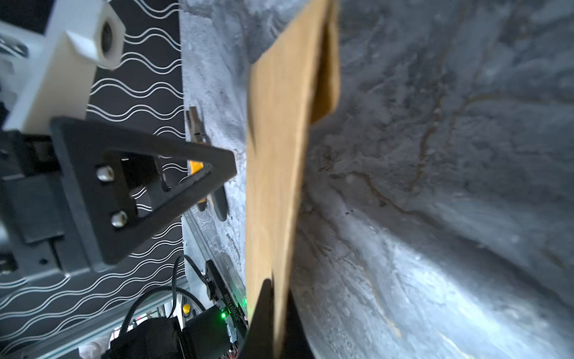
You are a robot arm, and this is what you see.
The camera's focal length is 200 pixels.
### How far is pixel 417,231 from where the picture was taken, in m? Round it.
Approximately 0.10 m

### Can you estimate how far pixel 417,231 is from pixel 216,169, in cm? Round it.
Approximately 12 cm

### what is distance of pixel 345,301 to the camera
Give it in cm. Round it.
Approximately 14 cm

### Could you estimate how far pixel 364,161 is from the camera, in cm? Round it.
Approximately 11 cm

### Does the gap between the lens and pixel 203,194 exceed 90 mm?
Yes

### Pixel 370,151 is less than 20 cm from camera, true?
Yes

